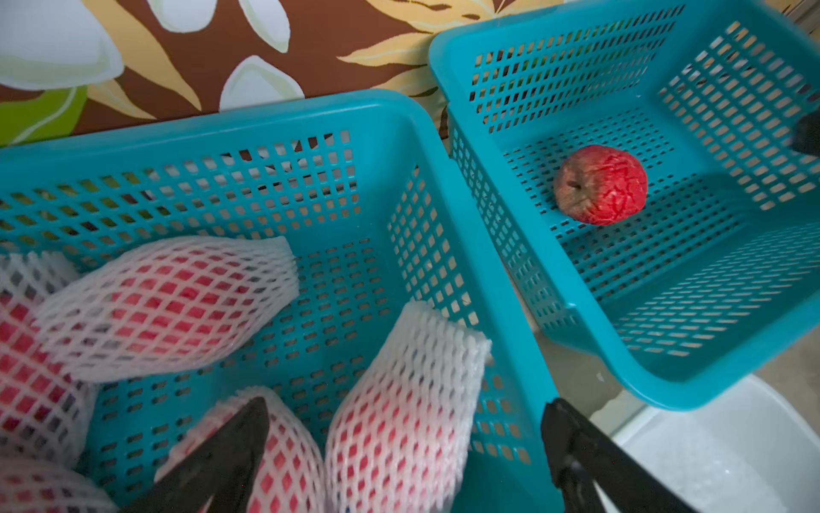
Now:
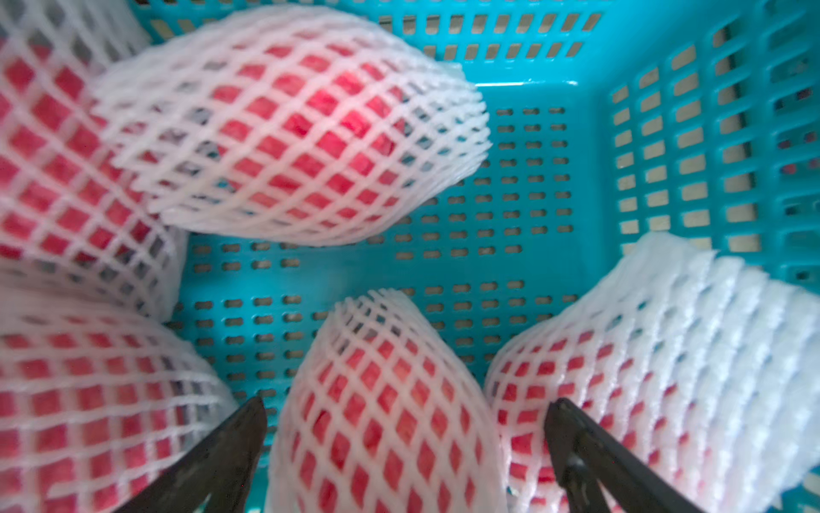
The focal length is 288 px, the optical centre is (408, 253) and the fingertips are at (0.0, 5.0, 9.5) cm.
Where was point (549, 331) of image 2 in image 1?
[363, 382]
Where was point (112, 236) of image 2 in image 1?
[34, 401]
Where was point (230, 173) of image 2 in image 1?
[113, 337]
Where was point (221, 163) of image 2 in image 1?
[108, 333]
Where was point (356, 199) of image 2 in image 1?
[197, 332]
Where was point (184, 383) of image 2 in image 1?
[80, 510]
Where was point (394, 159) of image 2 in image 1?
[219, 304]
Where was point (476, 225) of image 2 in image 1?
[322, 326]
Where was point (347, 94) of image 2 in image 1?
[182, 280]
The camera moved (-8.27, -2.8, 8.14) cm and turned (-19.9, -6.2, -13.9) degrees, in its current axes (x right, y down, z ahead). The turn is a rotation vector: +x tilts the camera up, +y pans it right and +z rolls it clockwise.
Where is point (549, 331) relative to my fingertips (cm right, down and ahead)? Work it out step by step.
In image 1: (363, 382)
Lens distortion: small
Without the rotation = (363, 382) rotated by (19.9, 6.2, 13.9) degrees = (381, 265)
Disparity in x = 381 − 549 = -168 px
Pixels from centre = 381 − 408 = -27 px
Depth = (focal length × move right − pixels from centre × move ahead) / disparity = (288 × (-8.27) − (-27) × 8.14) / (-168) = (-2381.76 − (-219.78)) / (-168) = -2161.98 / (-168) = 12.9 cm
Right of the camera ≈ 6.3 cm
Down from the camera ≈ 3.3 cm
From the fingertips = (right, down, depth) − fingertips = (6.3, 3.3, 12.9) − (0.0, 5.0, 9.5) = (6.3, -1.7, 3.4) cm
Would closing now pinch that exact spot? no
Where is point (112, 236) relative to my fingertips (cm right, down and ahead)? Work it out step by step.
In image 1: (34, 401)
Lens distortion: small, but non-square pixels can throw off triangulation
Depth ≈ 10.1 cm
Right of the camera = (x − centre x) × depth / focal length = (112 − 408) × 10.1 / 288 = -10.4 cm
Down from the camera = (y − centre y) × depth / focal length = (236 − 253) × 10.1 / 288 = -0.6 cm
From the fingertips = (right, down, depth) − fingertips = (-10.4, -0.6, 10.1) − (0.0, 5.0, 9.5) = (-10.4, -5.6, 0.6) cm
Would closing now pinch that exact spot? no
